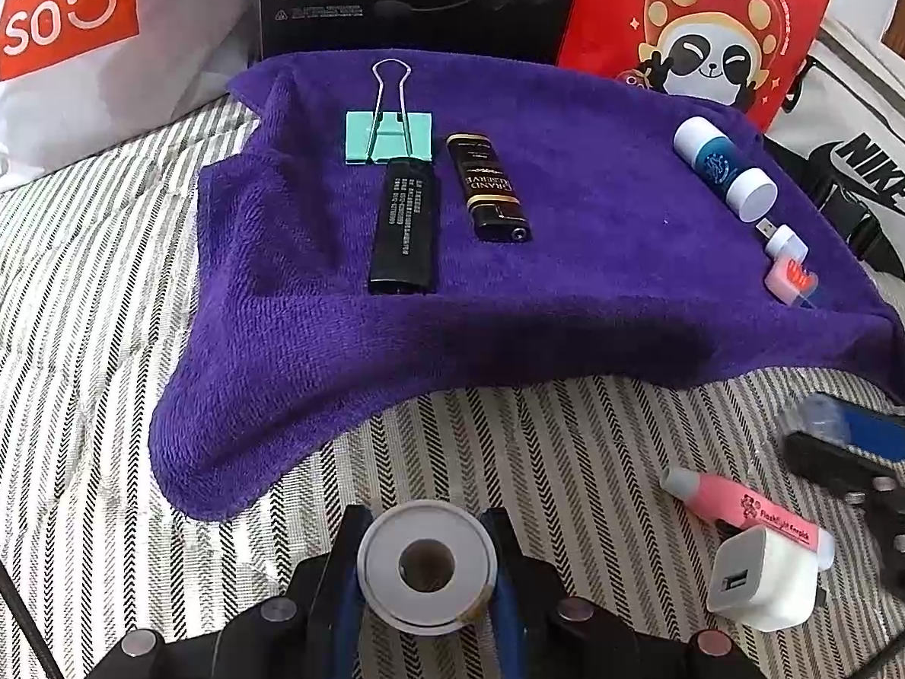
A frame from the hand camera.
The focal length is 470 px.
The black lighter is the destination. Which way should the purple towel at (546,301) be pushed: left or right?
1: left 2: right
1
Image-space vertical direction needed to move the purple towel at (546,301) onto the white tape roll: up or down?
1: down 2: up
1
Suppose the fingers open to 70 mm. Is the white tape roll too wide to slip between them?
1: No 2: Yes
1
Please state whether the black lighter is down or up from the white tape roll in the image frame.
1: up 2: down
1
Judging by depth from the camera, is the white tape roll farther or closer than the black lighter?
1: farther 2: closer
2
